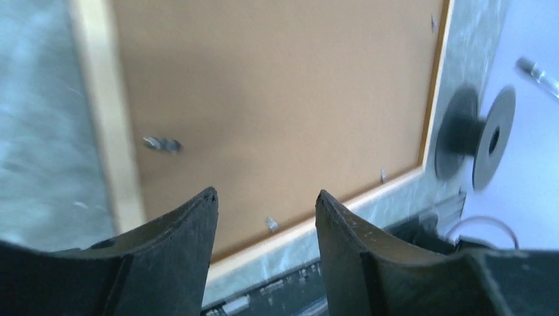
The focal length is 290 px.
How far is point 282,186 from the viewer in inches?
10.44

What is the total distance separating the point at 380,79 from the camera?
1.060 ft

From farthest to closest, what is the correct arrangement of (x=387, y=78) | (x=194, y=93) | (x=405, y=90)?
(x=405, y=90) > (x=387, y=78) > (x=194, y=93)

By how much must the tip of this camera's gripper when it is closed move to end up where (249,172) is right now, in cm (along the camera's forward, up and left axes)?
(8.7, 0.7, 1.8)

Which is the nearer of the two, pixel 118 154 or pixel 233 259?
pixel 118 154

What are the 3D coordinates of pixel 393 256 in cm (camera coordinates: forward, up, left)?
(6.5, -2.2, -2.6)

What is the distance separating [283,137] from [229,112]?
0.06 m

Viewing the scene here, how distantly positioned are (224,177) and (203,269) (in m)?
0.11

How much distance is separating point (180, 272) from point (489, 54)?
2.354 feet

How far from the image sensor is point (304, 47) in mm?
240

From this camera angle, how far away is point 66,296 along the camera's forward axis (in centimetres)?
4.6

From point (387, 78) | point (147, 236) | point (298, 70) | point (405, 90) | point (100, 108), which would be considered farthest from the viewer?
point (405, 90)

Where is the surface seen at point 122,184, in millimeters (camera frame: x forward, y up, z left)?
(175, -15, 97)

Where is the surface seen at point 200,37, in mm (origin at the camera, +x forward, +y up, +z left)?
(182, 78, 50)

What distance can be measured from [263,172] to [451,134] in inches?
17.95

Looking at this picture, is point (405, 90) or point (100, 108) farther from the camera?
point (405, 90)

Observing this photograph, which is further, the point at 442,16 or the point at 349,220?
the point at 442,16

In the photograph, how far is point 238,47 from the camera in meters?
0.20

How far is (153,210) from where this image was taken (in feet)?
0.63

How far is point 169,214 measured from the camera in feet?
0.34

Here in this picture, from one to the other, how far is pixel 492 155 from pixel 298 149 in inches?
18.62

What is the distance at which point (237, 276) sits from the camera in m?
0.27

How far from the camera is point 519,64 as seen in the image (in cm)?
61.4

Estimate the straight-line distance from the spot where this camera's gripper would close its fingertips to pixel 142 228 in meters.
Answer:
0.07

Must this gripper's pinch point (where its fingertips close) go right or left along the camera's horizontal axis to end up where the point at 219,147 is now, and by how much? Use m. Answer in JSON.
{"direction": "left", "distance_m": 0.038}

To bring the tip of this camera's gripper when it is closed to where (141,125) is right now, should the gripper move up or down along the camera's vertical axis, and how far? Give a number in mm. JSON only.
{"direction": "up", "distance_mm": 38}

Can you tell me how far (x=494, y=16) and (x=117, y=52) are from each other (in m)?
0.67
